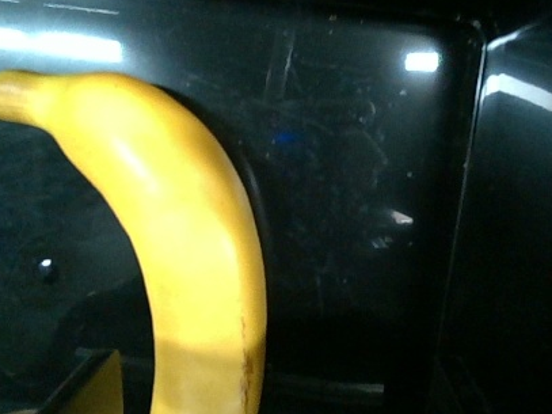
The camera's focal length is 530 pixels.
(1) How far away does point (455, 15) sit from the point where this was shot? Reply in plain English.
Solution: The depth is 6.8 inches.
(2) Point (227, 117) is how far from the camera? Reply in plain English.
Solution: The camera is 7.3 inches from point (227, 117).
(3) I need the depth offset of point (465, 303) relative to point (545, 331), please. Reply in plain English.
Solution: About 1.8 inches.
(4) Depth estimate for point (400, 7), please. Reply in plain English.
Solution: 6.8 inches or so.
